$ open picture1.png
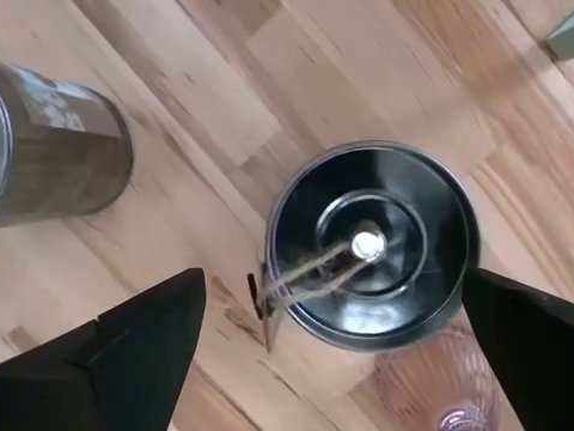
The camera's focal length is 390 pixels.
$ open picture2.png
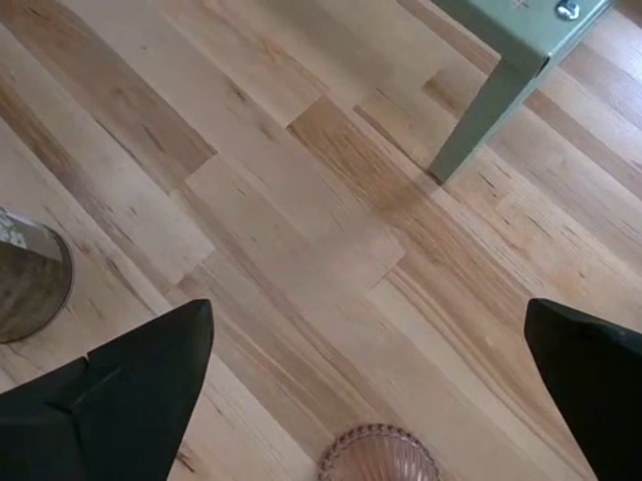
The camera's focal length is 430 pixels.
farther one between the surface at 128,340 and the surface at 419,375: the surface at 419,375
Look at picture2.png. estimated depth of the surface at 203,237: 28.1 centimeters
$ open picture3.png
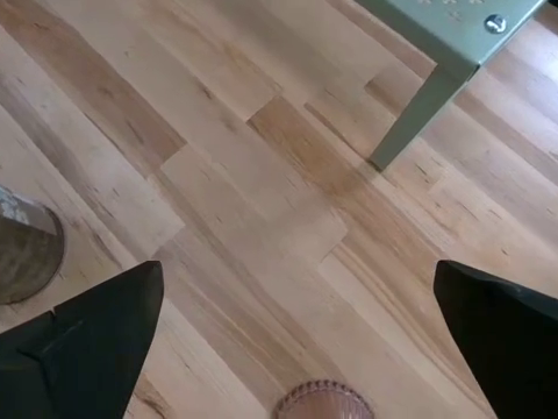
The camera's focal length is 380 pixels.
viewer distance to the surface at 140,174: 29.0 centimeters
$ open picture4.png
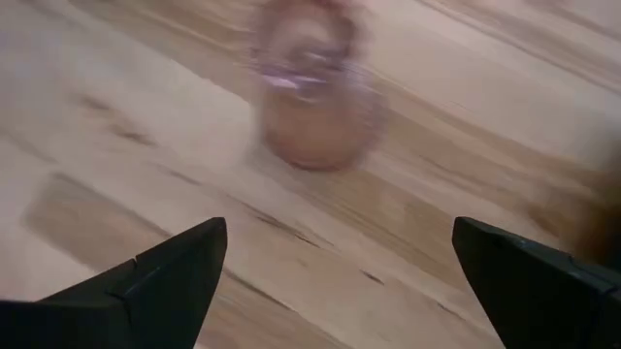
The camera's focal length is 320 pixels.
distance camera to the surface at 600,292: 5.9 centimeters
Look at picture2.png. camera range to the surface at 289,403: 25.6 centimeters
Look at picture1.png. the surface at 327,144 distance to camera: 22.1 centimeters
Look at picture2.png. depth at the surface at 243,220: 28.4 centimeters
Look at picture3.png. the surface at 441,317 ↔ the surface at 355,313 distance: 6.0 centimeters
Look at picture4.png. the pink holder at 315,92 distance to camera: 18.5 centimeters
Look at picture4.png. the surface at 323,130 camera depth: 18.3 centimeters
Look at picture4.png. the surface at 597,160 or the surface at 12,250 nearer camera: the surface at 597,160
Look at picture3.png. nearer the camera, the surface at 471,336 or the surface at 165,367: the surface at 471,336
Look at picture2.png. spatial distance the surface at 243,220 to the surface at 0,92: 19.9 centimeters
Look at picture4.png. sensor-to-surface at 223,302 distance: 18.0 centimeters
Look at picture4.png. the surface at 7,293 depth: 19.2 centimeters
